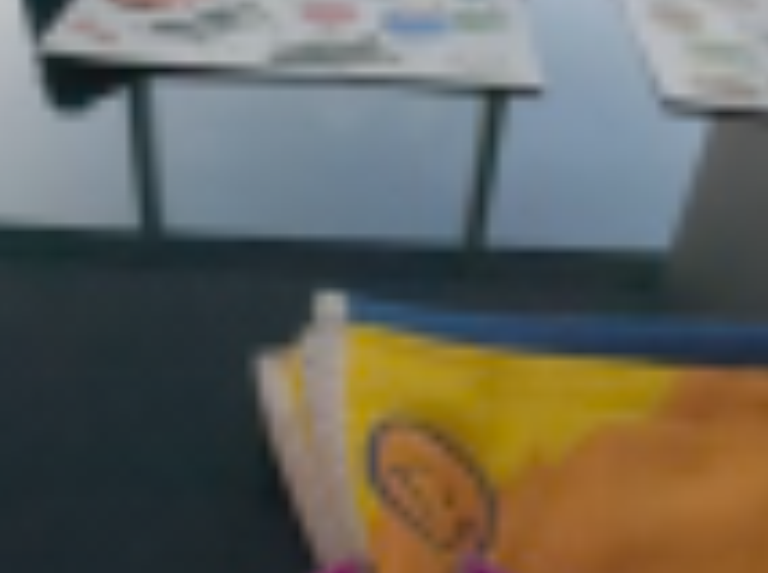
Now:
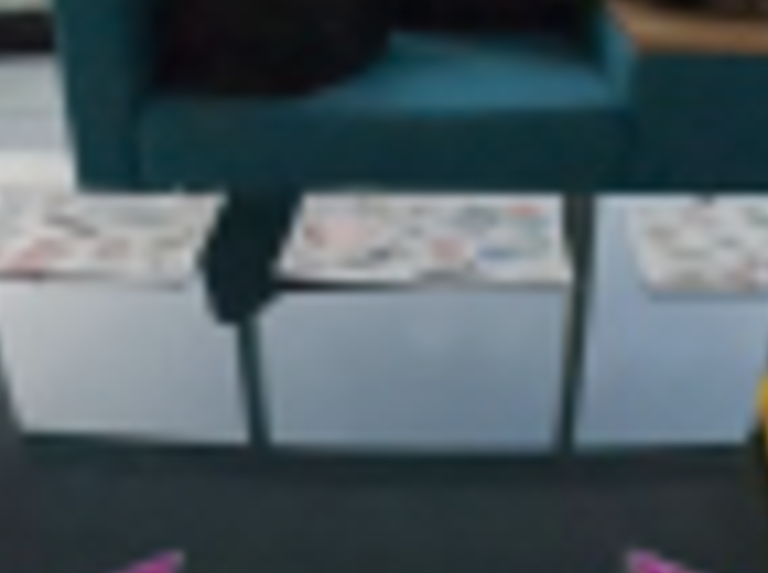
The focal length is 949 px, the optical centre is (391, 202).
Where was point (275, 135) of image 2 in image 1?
out of view
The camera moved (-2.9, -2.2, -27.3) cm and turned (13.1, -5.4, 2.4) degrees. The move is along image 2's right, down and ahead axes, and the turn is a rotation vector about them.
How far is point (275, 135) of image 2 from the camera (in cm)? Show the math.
Match in image 1: out of view, so can't triangulate
Depth by eye ≈ 111.8 cm
